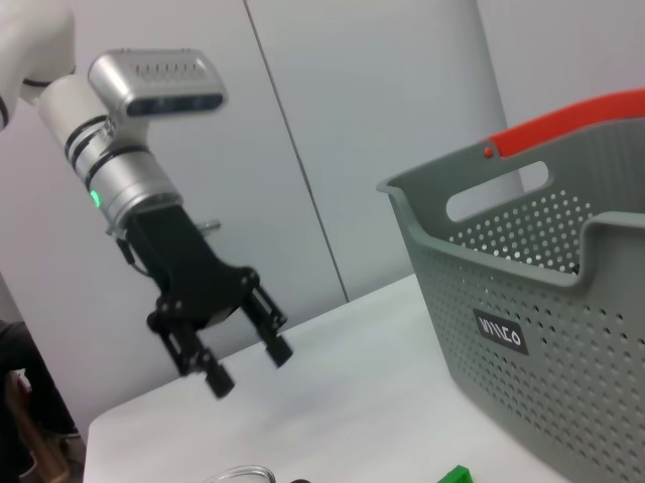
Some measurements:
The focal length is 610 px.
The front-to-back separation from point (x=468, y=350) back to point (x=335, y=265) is 0.401 meters.
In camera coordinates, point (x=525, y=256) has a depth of 0.606 meters.
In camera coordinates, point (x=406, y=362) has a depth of 0.633 meters.
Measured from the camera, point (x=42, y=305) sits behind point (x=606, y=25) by 0.118 meters.
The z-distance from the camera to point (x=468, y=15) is 0.864 meters.
